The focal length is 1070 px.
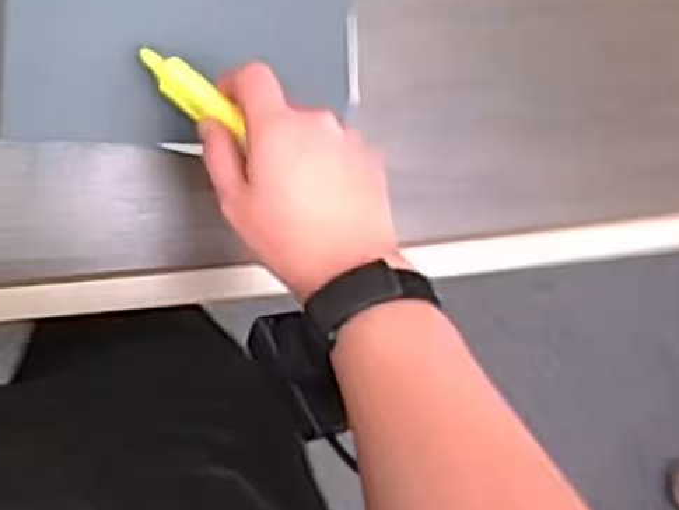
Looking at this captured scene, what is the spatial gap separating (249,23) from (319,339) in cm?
26.1

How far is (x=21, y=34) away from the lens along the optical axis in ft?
2.176

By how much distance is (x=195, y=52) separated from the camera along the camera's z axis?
0.708 meters

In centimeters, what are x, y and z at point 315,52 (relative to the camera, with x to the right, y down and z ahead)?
(-1.7, -13.8, 72.9)

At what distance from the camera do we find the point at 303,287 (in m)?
0.563

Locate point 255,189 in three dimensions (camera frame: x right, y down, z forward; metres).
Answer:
(-0.046, -0.035, 0.579)

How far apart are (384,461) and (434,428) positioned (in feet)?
0.097

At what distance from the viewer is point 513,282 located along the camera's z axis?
4.891 ft

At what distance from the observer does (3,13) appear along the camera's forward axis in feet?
2.151

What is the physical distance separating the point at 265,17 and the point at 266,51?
0.89 inches

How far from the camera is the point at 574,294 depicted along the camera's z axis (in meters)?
1.760

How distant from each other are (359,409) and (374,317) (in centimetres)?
4.4

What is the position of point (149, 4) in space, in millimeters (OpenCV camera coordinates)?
(-126, -166, 691)

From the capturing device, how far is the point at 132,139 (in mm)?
713

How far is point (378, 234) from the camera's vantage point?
0.576 metres

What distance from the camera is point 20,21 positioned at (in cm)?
66.1
